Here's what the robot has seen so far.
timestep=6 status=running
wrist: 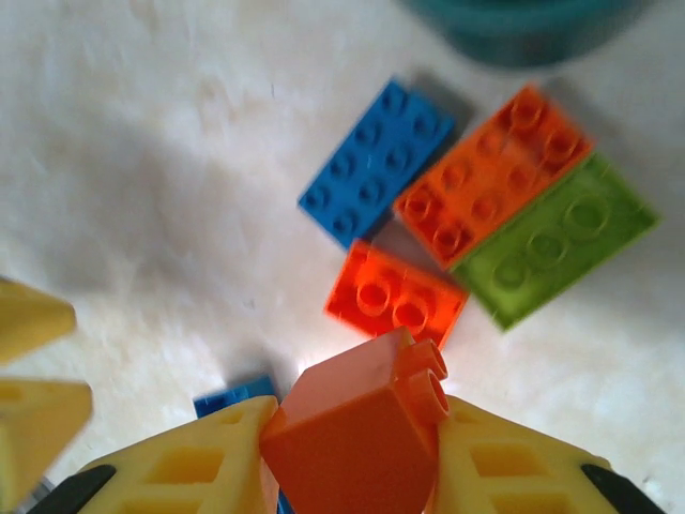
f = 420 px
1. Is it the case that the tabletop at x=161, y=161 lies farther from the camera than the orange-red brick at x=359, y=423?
Yes
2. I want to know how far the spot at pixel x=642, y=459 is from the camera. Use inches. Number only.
5.9
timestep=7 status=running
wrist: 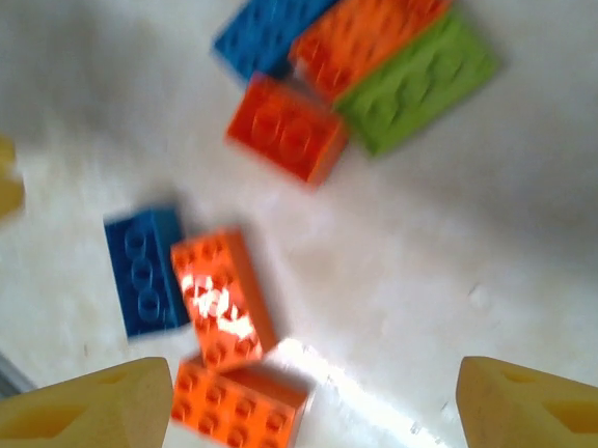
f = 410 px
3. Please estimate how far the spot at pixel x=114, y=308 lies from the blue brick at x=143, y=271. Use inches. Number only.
1.9
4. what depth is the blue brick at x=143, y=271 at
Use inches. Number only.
8.3
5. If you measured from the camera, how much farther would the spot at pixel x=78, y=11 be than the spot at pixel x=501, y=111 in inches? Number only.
2.8
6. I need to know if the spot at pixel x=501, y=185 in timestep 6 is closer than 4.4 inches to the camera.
No
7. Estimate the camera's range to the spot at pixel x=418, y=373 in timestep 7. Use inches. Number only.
7.3
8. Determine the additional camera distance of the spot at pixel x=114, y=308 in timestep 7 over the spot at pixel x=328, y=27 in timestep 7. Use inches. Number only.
2.5
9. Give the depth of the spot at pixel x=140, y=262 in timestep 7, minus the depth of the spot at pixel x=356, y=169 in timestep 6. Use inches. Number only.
1.7
